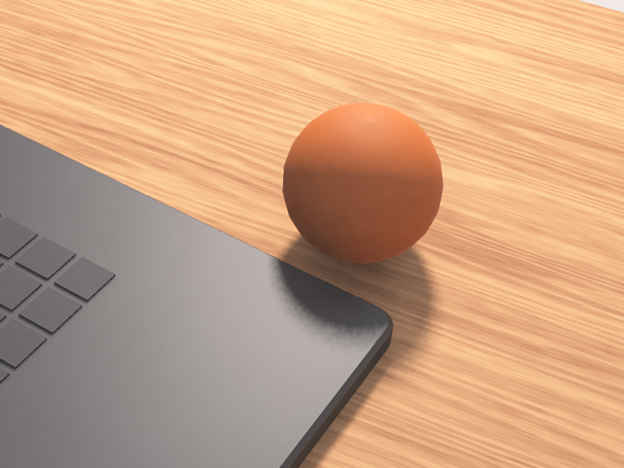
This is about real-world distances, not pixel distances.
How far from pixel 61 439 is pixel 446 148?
0.23 metres

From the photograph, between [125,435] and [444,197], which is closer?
[125,435]

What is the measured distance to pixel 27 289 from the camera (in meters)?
0.40

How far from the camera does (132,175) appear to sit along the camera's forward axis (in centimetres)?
47.3

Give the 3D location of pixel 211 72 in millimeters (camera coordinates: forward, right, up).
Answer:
(530, -48, 78)

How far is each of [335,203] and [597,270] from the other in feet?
0.39

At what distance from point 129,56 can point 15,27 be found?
6.2 centimetres

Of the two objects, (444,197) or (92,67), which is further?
(92,67)

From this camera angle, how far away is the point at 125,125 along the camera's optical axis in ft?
1.63

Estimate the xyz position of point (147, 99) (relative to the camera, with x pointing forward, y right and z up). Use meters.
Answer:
(0.511, -0.077, 0.062)

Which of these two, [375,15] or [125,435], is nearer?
[125,435]

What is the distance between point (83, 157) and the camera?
479mm

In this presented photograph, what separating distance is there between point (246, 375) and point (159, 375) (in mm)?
30

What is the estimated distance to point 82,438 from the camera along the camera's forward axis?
1.180ft

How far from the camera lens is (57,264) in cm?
41.4

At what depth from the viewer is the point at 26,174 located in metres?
0.45

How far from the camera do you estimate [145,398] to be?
0.37 m

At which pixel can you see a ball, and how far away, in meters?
[363, 182], 0.398 meters
